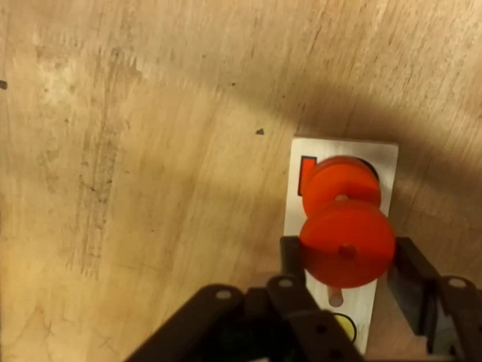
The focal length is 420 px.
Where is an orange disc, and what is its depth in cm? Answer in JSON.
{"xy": [346, 234], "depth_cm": 16.1}
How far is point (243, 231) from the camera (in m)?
0.24
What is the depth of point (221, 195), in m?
0.23
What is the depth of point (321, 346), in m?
0.09
